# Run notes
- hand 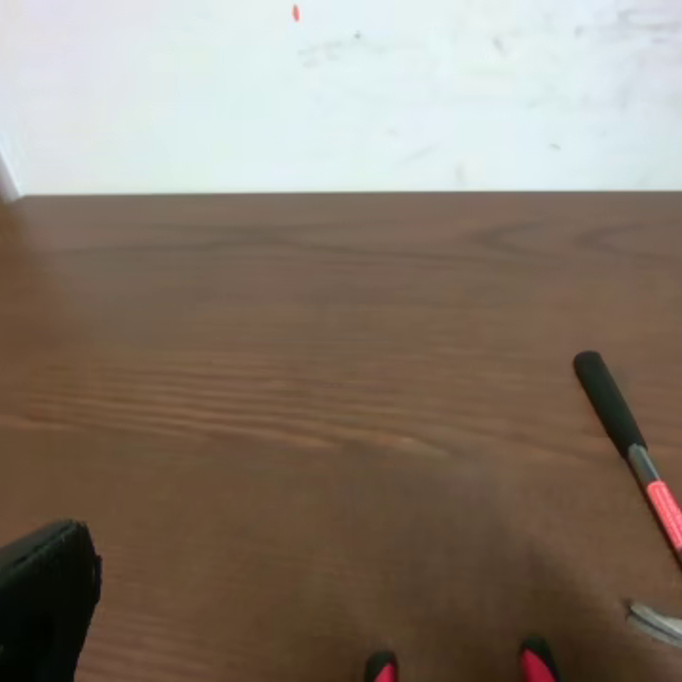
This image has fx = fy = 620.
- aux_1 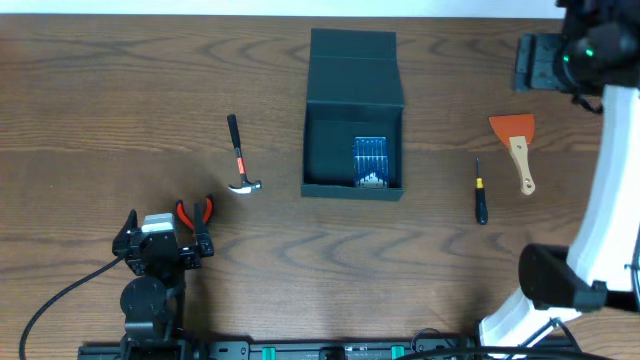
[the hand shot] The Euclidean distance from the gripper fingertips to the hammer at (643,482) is 24 cm.
